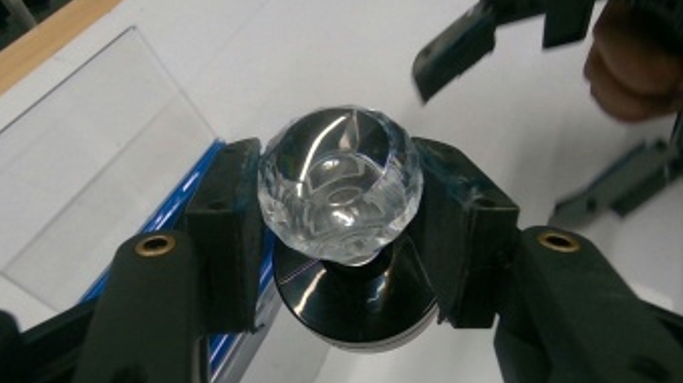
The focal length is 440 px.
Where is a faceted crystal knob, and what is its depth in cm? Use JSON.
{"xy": [339, 172], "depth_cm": 9.4}
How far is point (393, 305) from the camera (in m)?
0.12
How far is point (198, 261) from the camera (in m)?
0.08
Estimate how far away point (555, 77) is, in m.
0.32
